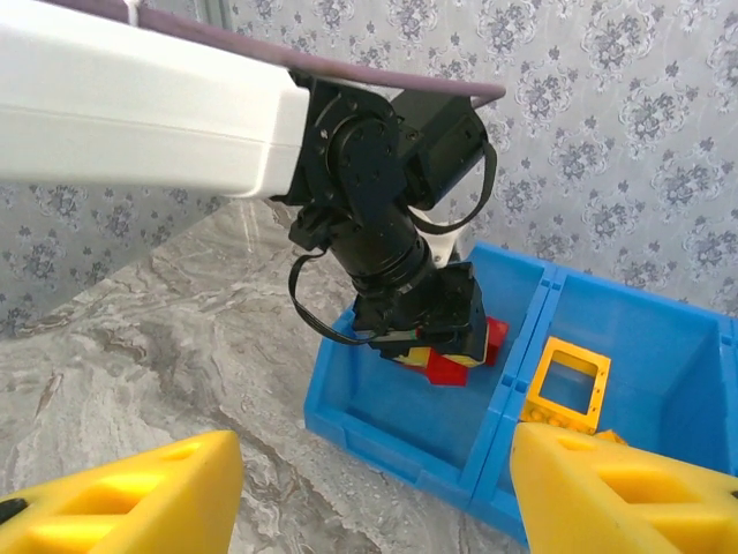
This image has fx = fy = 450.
Prompt: Robot, is the blue tray at pixel column 423, row 433 under 60 cm from your finger tips?
Response: yes

